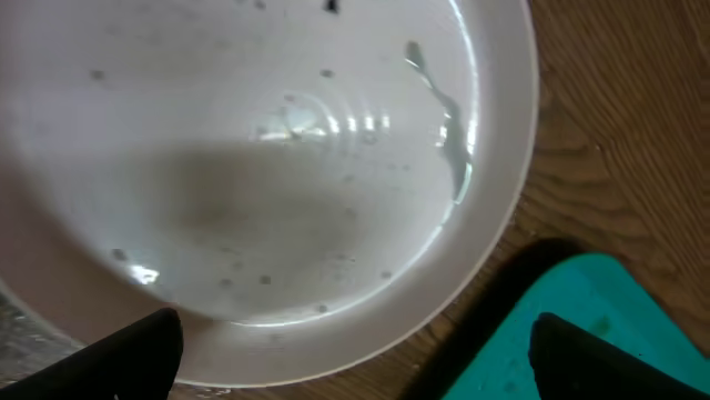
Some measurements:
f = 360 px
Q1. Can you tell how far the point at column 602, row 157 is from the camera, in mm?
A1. Roughly 206 mm from the viewpoint.

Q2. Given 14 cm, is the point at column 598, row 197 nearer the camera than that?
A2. no

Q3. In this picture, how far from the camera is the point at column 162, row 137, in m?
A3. Around 0.129 m.

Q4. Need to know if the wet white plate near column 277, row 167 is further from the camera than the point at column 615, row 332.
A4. no

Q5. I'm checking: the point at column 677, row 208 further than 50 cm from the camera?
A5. no

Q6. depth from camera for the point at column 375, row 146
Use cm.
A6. It's about 15.4 cm away.

